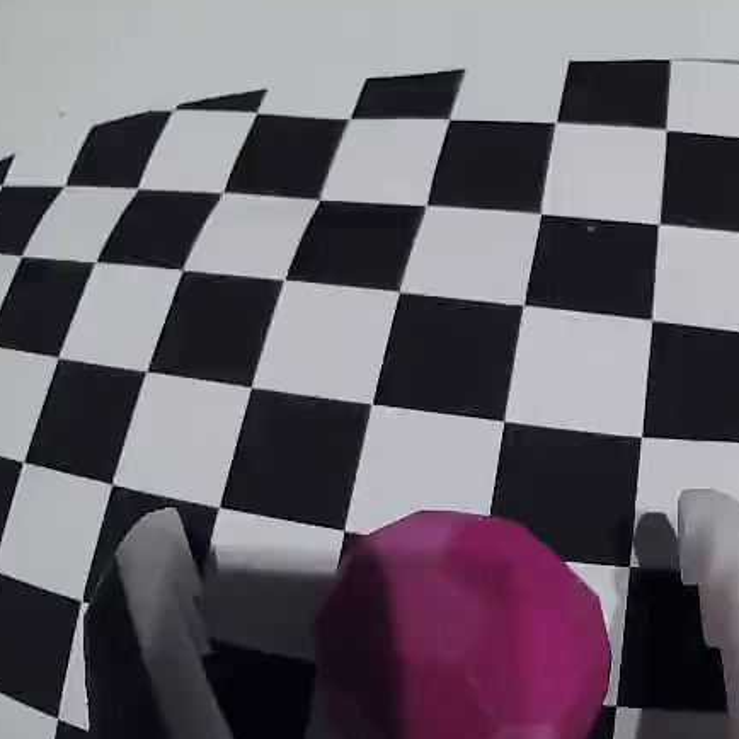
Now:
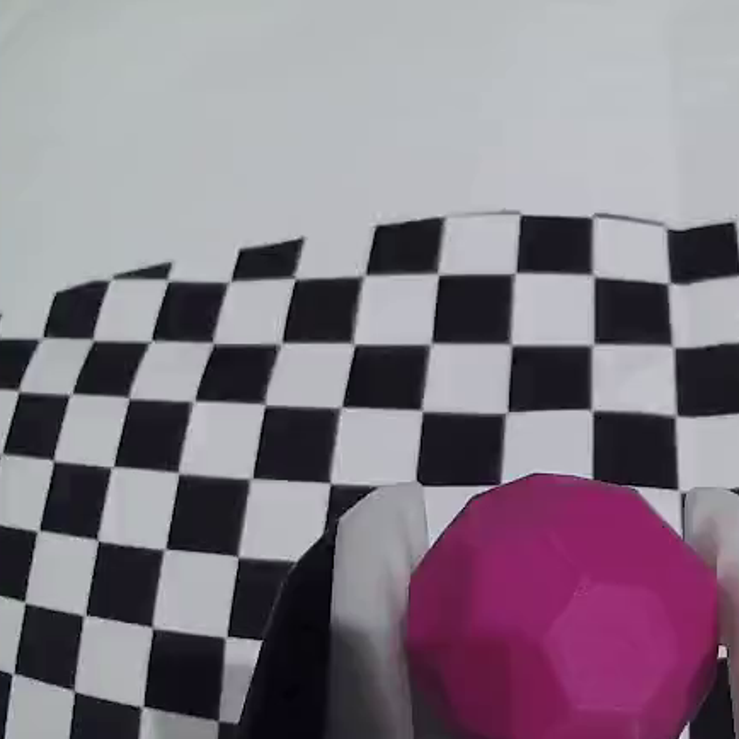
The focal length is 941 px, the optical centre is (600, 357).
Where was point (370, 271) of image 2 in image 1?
[564, 119]
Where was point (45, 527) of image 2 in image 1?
[33, 457]
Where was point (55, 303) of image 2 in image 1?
[90, 140]
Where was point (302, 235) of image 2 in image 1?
[464, 66]
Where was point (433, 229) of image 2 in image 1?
[653, 74]
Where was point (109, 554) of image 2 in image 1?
[129, 507]
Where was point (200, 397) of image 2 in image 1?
[293, 274]
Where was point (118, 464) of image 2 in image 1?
[155, 367]
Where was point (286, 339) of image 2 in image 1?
[435, 200]
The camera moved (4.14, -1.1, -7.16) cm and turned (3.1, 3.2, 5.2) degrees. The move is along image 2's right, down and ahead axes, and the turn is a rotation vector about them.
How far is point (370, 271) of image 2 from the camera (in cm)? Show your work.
Same point in image 1: (564, 119)
Lens distortion: too large to triangulate
Estimated depth ≈ 24.2 cm
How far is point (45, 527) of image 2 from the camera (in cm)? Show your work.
Same point in image 1: (33, 457)
Lens distortion: too large to triangulate
Estimated depth ≈ 19.3 cm
